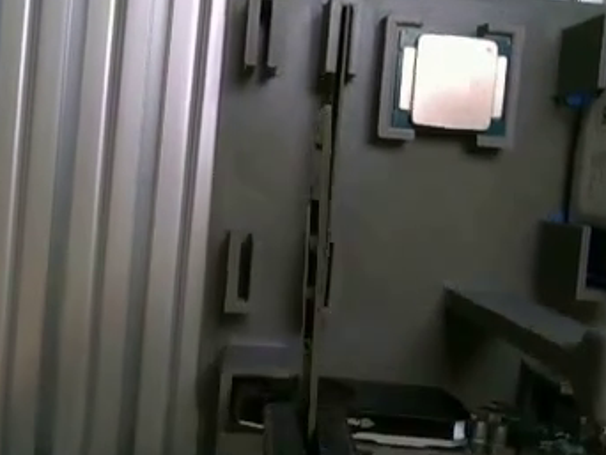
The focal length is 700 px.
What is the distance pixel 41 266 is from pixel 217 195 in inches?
3.56

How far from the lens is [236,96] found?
328mm

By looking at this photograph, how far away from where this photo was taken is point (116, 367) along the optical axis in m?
0.331

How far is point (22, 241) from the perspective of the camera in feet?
1.057

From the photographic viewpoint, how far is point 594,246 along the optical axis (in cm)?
32.3

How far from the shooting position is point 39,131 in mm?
321

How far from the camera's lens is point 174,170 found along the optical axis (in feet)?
1.084

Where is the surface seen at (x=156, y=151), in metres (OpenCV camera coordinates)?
(-0.070, -0.036, 0.330)

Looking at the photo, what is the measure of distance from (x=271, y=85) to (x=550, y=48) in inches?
5.35

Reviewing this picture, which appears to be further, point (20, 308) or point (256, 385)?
point (20, 308)

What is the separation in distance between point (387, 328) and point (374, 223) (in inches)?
2.01

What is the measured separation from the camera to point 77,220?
1.067 feet

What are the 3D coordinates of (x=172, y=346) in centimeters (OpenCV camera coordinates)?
(-6.3, 5.7, 33.4)

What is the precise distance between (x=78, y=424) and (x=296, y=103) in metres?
0.187

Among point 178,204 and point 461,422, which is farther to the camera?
point 178,204

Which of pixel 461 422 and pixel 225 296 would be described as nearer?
pixel 461 422

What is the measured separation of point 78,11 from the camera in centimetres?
32.3
